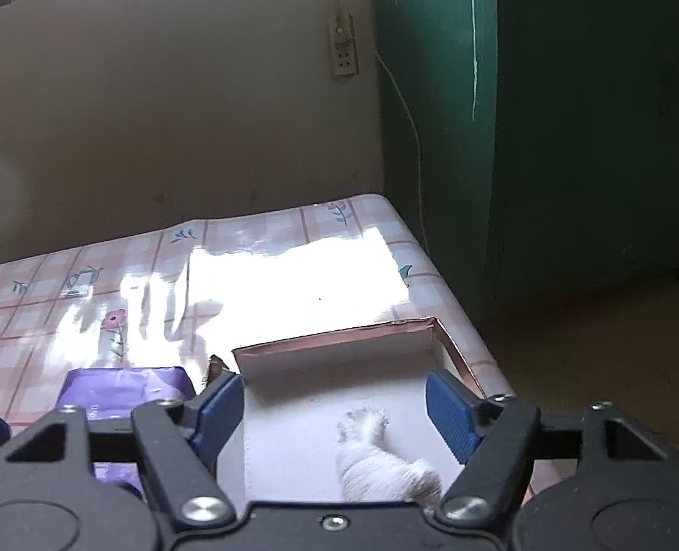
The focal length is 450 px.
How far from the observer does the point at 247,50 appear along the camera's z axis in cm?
97.5

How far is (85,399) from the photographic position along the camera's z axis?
0.812ft

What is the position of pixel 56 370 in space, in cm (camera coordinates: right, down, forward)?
(-27.7, 9.4, 36.8)

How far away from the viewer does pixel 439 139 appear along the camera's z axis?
81.1 centimetres

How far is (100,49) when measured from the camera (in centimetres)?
86.6

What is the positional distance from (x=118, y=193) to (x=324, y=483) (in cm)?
105.5

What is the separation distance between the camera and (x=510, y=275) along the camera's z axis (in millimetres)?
763

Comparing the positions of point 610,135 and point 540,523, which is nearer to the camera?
point 540,523

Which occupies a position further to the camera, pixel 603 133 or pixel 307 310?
pixel 603 133

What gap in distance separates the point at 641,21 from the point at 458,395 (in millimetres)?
780

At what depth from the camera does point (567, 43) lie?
53.8 cm

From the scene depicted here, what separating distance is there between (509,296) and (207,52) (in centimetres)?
87.2

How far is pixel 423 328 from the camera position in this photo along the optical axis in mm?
347

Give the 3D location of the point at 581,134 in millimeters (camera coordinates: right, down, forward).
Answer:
(398, -230, 631)

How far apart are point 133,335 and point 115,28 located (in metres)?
0.853

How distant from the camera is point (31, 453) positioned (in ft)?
0.217

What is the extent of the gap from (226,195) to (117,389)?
0.969 metres

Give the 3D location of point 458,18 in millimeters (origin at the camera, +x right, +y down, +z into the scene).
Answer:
(189, -404, 604)

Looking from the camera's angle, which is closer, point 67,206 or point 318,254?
point 318,254

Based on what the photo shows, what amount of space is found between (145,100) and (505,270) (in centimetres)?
90.5

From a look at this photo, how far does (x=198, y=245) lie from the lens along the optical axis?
21.05 inches

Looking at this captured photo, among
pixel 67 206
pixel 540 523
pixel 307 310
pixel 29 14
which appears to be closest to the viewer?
pixel 540 523

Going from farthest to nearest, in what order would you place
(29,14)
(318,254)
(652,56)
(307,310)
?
(29,14)
(652,56)
(318,254)
(307,310)
